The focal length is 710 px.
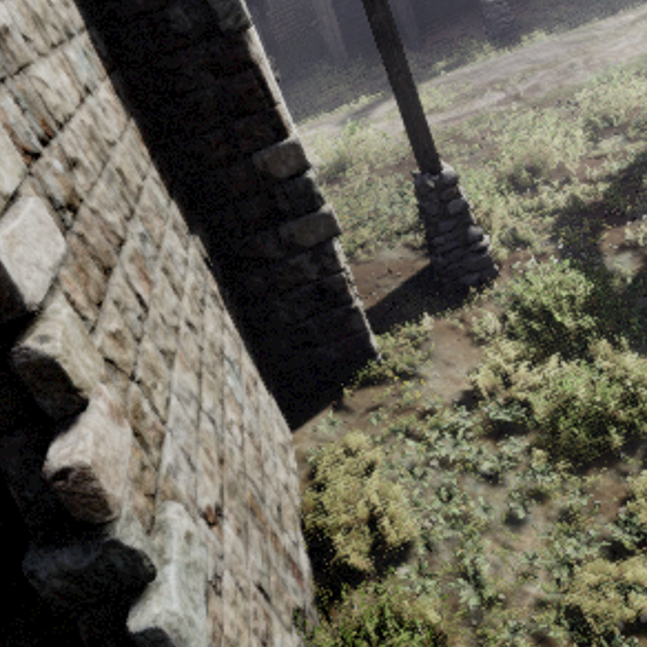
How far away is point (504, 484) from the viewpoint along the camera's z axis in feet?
23.5

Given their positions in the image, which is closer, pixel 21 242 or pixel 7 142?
pixel 21 242

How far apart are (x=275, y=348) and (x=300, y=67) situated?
59.5 feet

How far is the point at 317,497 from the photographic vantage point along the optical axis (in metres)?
7.40

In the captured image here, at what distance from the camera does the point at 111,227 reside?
15.2 ft

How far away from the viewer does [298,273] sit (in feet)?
26.6

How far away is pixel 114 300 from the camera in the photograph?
4172 millimetres

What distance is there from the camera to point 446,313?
9688 millimetres

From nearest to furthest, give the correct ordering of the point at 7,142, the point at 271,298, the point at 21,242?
the point at 21,242 → the point at 7,142 → the point at 271,298

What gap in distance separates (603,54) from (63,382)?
15.8 metres

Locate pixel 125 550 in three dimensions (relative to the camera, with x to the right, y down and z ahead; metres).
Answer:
(-0.87, 0.98, 3.13)

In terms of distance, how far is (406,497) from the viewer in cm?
717

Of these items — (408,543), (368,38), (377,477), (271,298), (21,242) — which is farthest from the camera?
(368,38)

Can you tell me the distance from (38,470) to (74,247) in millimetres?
1294

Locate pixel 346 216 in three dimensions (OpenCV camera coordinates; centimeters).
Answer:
(39, -194, 1254)

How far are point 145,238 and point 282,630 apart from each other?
2984mm

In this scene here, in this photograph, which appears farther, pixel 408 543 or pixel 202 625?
pixel 408 543

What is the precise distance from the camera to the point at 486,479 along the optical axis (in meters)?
7.24

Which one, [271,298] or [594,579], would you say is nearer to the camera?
[594,579]

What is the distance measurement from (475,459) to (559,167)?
713cm

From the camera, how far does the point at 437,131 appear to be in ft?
47.3

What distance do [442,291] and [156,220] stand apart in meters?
5.32

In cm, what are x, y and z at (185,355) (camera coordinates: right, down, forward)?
(-103, 22, 521)
